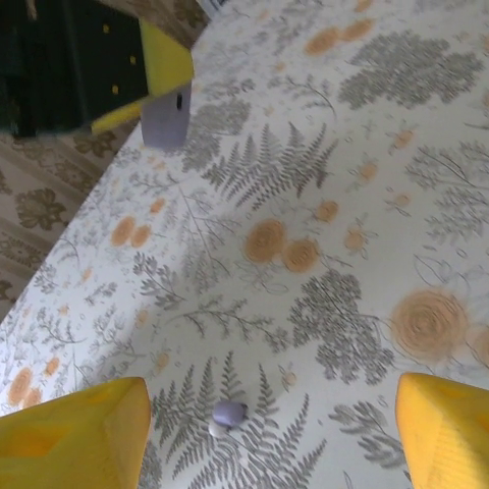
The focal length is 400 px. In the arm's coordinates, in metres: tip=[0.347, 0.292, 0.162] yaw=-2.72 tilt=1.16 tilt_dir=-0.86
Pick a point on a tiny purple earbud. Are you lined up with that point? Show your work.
Tiny purple earbud: at (229, 413)
Where the gripper would land if it went straight down: (434, 465)
Error right in the picture ≈ -0.116 m
Error up in the picture ≈ 0.039 m
Picture right, in the arm's axes = (cos(yaw), sin(yaw)) = (cos(-2.72), sin(-2.72)) = (-0.912, -0.409)
Picture up, in the arm's axes = (-sin(yaw), cos(yaw)) = (0.409, -0.912)
Move = error right · picture right + error up · picture up = -0.116 · (-0.912, -0.409) + 0.039 · (0.409, -0.912) = (0.122, 0.012) m
Goal = tip + move = (0.347, 0.292) + (0.122, 0.012) = (0.469, 0.304) m
Length of the move = √(0.122² + 0.012²) = 0.123 m
Lined up (within 0.02 m)? 0.123 ≥ 0.02, so no
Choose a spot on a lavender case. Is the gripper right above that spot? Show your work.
Lavender case: at (165, 120)
Where the gripper would land if it went straight down: (434, 465)
Error right in the picture ≈ -0.075 m
Error up in the picture ≈ 0.172 m
Picture right, in the arm's axes = (cos(yaw), sin(yaw)) = (cos(-2.72), sin(-2.72)) = (-0.912, -0.409)
Picture up, in the arm's axes = (-sin(yaw), cos(yaw)) = (0.409, -0.912)
Move = error right · picture right + error up · picture up = -0.075 · (-0.912, -0.409) + 0.172 · (0.409, -0.912) = (0.139, -0.126) m
Goal = tip + move = (0.347, 0.292) + (0.139, -0.126) = (0.486, 0.166) m
Length of the move = √(0.139² + (-0.126)²) = 0.188 m
Lined up (within 0.02 m)? 0.188 ≥ 0.02, so no
